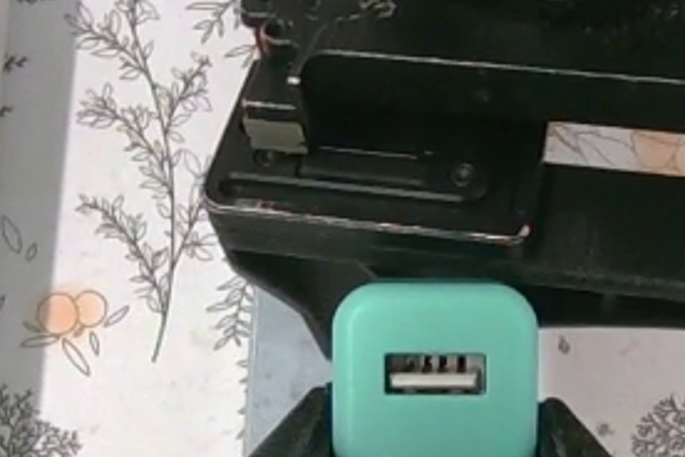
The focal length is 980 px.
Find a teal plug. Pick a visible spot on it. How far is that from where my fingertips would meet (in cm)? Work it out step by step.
Where the fingertips would meet: pixel (440, 417), depth ≈ 14.9 cm
Teal plug: pixel (435, 448), depth ≈ 11.8 cm
Forward = object depth - fingertip depth = 11.8 - 14.9 = -3.1 cm
Right of the fingertips ≈ 0.0 cm
Down from the fingertips ≈ 0.0 cm
Straight-line distance = √(forward² + right² + down²) = √((-3.1)² + 0.0² + 0.0²) = 3.1 cm
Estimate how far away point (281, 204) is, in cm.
14.5
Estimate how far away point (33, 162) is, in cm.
23.8
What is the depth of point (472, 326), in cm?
12.0
